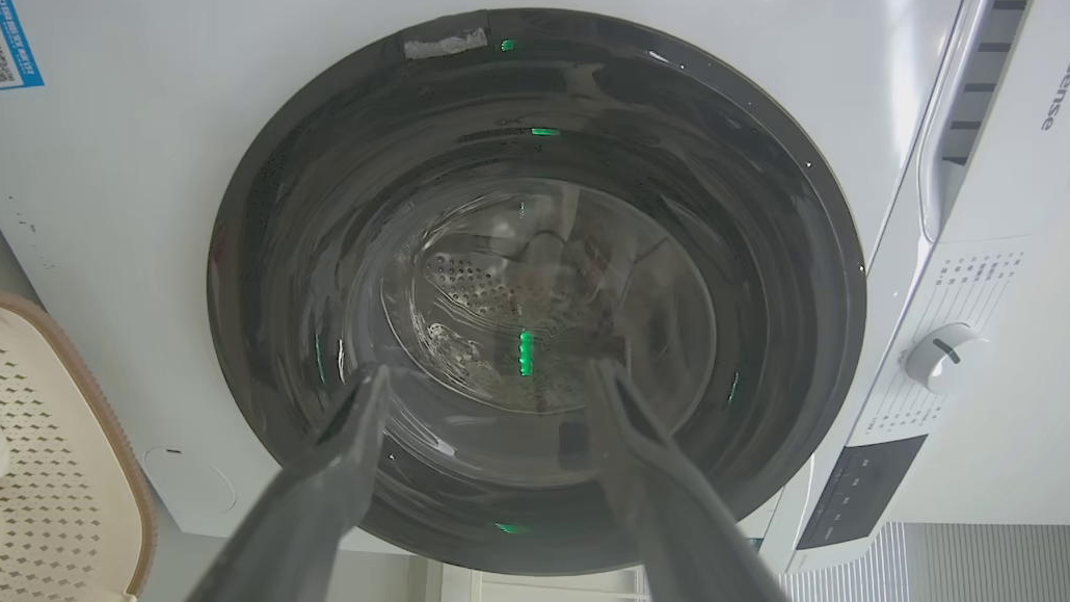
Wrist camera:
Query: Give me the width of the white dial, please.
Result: 5.9 cm
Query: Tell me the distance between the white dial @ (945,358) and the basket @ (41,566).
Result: 80.6 cm
